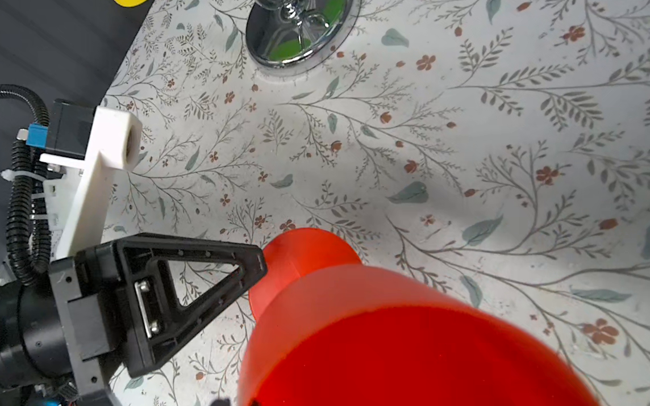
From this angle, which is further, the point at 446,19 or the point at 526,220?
the point at 446,19

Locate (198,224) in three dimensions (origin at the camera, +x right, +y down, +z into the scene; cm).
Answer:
(-15.8, 2.4, 44.8)

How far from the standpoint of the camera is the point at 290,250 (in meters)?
0.239

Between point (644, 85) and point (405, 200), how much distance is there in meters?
0.173

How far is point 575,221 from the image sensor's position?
0.321 meters

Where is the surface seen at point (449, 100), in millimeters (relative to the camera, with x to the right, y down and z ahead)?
(106, -88, 382)

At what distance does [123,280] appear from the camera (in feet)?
0.580

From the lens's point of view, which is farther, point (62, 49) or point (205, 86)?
point (62, 49)

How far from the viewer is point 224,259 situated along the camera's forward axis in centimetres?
20.6

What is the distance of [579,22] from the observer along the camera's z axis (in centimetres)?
36.2

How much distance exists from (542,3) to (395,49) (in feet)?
0.390

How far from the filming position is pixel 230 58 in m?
0.511

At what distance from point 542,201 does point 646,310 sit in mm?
84

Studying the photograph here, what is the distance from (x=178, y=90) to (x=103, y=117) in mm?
378

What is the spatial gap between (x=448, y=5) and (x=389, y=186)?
18.0 centimetres

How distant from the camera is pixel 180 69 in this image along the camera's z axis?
0.549m

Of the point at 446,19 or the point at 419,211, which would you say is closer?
the point at 419,211

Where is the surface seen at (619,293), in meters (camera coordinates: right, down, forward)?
(0.184, 0.055, 0.300)

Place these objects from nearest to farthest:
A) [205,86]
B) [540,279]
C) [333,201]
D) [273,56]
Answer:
[540,279] < [333,201] < [273,56] < [205,86]

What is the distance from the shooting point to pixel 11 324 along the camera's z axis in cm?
16.7

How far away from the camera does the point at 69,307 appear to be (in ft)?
0.509

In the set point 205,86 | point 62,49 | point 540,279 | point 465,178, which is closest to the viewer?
point 540,279

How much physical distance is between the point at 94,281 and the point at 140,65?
53.3 cm
